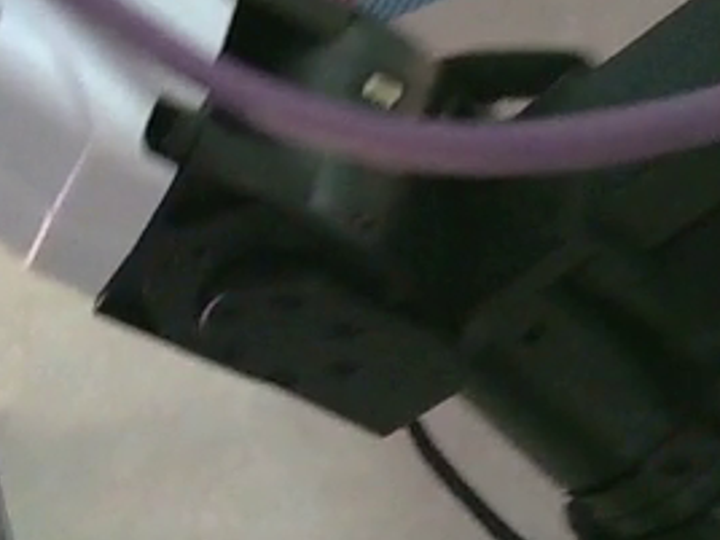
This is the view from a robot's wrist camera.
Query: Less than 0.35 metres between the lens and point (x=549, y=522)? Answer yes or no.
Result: No.
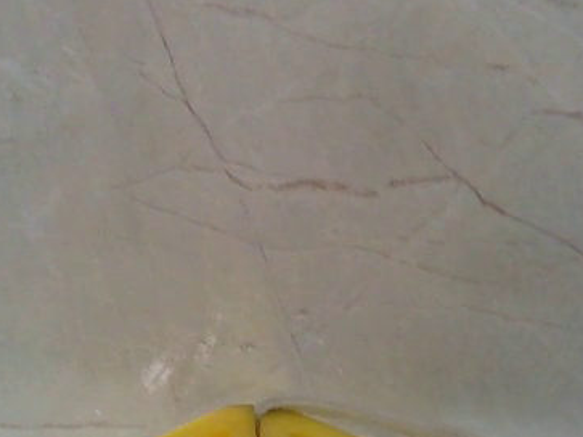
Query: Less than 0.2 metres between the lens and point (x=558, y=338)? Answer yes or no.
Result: Yes.
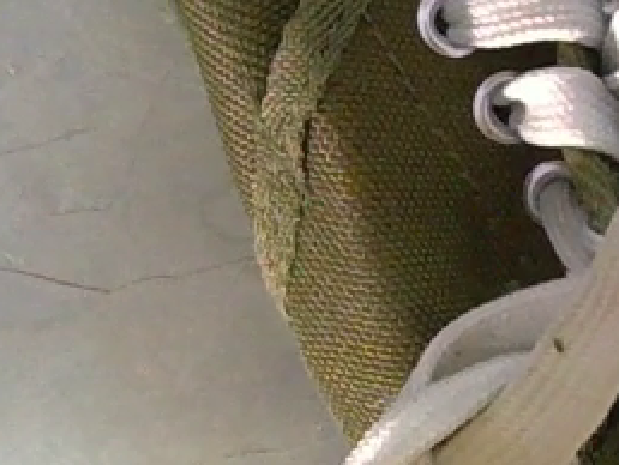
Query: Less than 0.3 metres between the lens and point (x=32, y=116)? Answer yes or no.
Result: Yes.
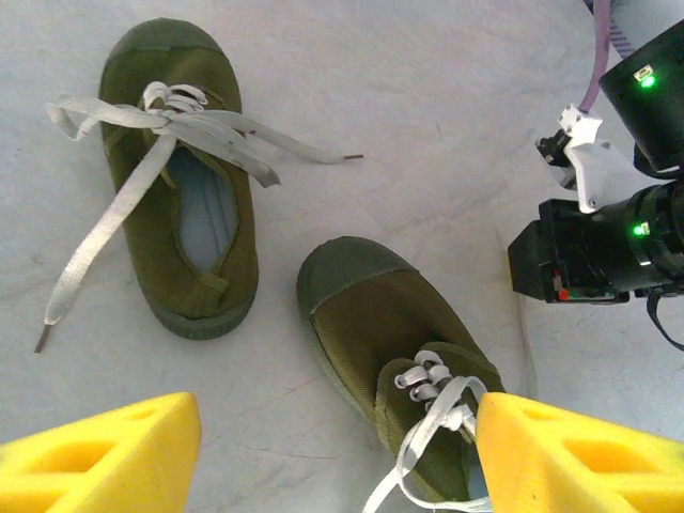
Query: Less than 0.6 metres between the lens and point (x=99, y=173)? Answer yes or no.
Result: Yes.
